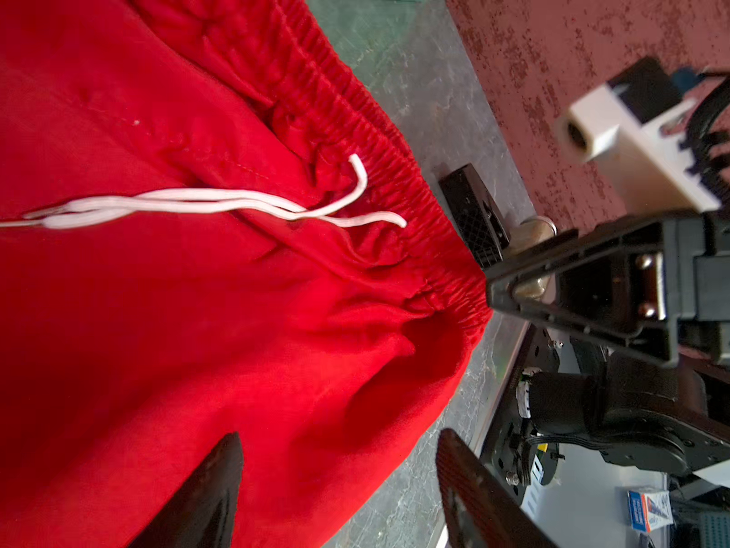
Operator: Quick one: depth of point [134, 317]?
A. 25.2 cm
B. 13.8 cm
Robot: B
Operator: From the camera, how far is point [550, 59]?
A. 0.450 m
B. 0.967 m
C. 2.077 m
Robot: A
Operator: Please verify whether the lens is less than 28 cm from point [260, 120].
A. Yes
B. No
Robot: A
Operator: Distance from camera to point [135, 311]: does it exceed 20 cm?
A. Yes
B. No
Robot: B
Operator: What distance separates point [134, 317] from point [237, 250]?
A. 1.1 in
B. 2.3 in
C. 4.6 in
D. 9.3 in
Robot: B
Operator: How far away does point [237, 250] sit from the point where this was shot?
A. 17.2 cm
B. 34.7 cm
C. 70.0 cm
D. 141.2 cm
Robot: A
